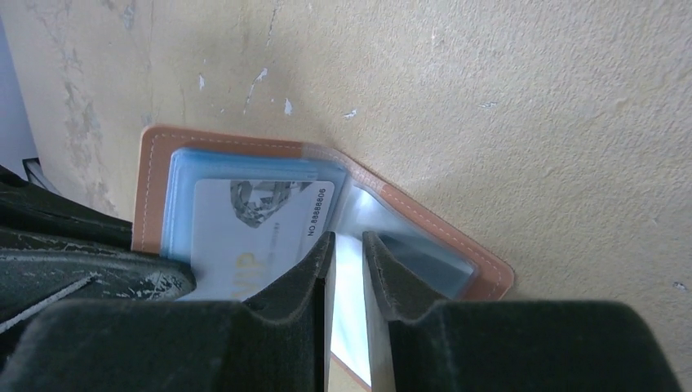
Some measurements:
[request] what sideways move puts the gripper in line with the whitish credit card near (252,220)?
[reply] Best guess: 1.4in to the left.
